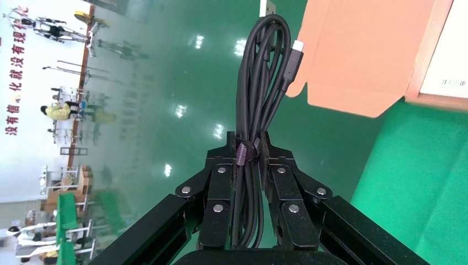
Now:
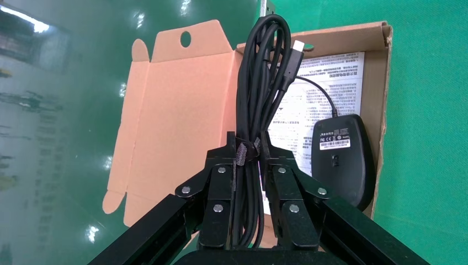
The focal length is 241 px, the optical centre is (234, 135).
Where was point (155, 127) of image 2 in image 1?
[344, 24]
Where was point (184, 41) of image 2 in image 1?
out of view
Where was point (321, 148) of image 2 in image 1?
out of view
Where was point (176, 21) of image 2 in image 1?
out of view
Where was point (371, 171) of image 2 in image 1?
out of view
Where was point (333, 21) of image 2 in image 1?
out of view
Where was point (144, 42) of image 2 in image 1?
out of view
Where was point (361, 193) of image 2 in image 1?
out of view
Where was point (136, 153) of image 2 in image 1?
[317, 49]
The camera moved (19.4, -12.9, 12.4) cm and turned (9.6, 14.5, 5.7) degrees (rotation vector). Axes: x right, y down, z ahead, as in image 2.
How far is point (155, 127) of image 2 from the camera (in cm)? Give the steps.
Match in image 1: (344, 24)
Lens distortion: small
With the camera's turn undone = (344, 24) rotated by (-9.6, -14.5, -5.7) degrees = (264, 70)
Parallax in x = 264 − 155 = 109 px
Pixels from centre = 264 − 234 = 30 px
Depth = (focal length × move right − pixels from centre × move ahead) / parallax = (241 × 19.4 − 30 × 12.4) / 109 = (4675.4 − 372) / 109 = 4303.4 / 109 = 39.5 cm
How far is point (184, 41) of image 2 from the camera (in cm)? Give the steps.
Match in image 1: out of view, so can't triangulate
Depth by eye ≈ 40.1 cm
